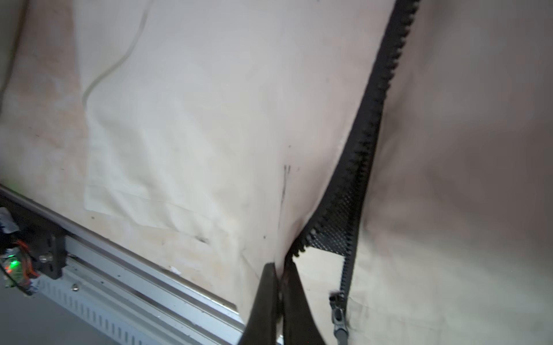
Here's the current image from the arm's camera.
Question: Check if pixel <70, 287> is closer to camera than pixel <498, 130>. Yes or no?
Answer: No

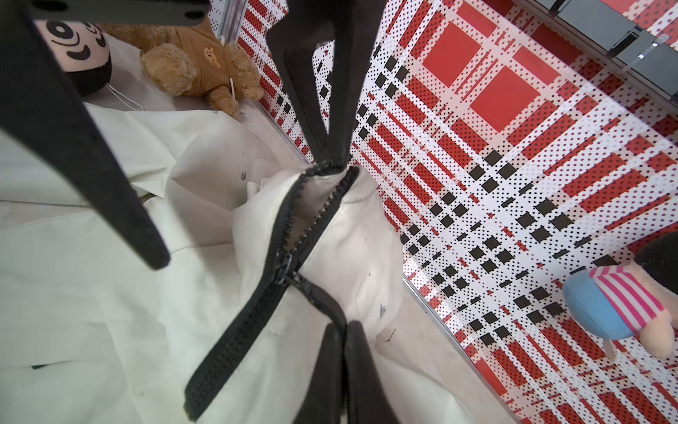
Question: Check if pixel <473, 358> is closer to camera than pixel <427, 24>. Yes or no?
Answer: No

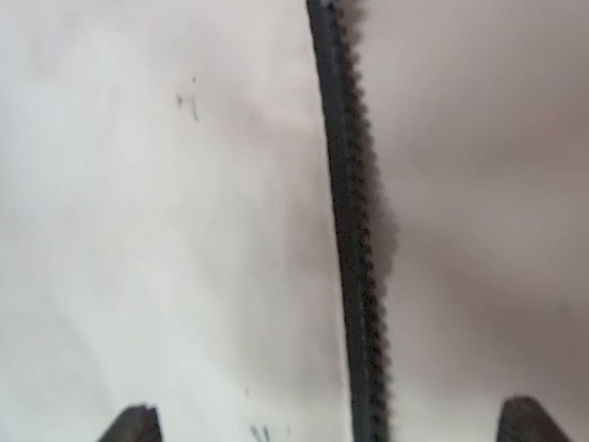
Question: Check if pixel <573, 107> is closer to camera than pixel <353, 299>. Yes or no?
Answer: Yes

